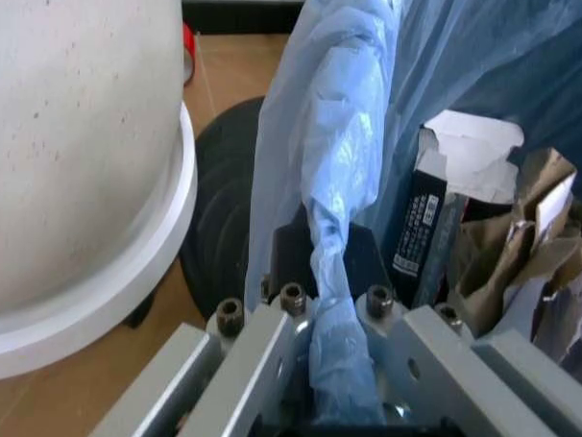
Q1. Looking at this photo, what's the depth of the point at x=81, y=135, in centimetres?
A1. From where the picture was taken, the point at x=81, y=135 is about 21.0 centimetres away.

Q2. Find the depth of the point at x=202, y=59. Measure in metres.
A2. The point at x=202, y=59 sits 0.669 metres from the camera.

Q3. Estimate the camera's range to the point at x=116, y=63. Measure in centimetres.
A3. The range from the camera to the point at x=116, y=63 is 21.1 centimetres.

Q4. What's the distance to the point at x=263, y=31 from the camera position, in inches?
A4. The point at x=263, y=31 appears at a camera distance of 30.0 inches.

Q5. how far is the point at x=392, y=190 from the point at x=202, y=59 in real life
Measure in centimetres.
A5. As the crow flies, the point at x=202, y=59 to the point at x=392, y=190 is 59.1 centimetres.

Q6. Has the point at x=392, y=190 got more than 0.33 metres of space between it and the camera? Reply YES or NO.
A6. NO

